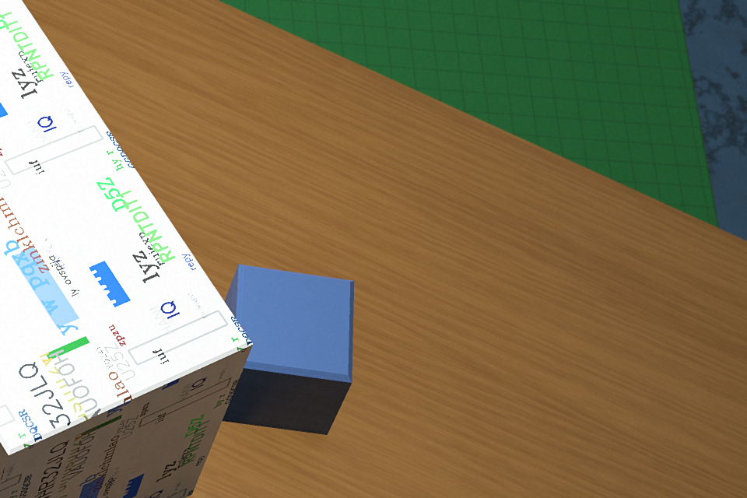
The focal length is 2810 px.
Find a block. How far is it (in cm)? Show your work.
Location: (292, 348)
Edges: (276, 427), (297, 272)
Apparent span = √((297 - 276)² + (427 - 272)²) = 156 px
Physical span ≈ 4.1 cm
Distance from the camera = focal length · physical span / apparent span = 2810 · 4.1 / 156 = 73.9 cm
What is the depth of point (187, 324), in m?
0.64
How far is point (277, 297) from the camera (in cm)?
70.7
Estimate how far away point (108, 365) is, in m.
0.63
